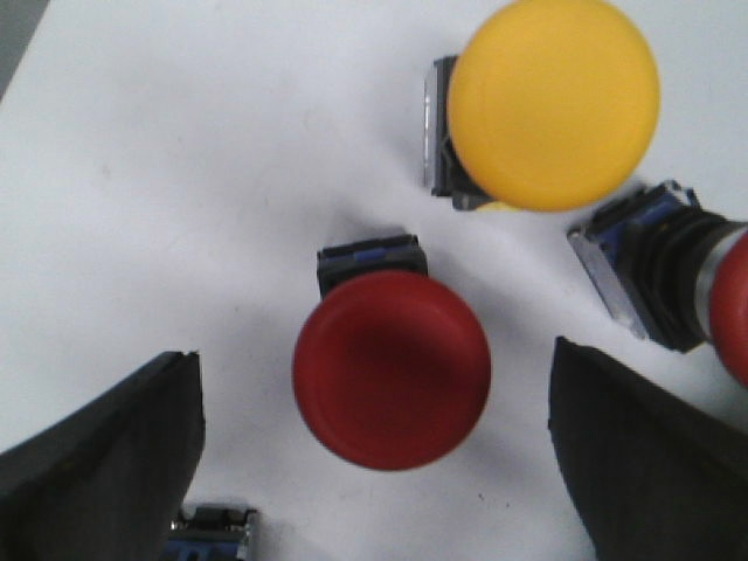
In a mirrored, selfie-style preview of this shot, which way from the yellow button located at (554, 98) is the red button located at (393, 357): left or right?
Right
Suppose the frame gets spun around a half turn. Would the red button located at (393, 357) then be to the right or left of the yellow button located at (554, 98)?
Right
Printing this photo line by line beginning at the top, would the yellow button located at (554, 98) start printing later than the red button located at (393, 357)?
No
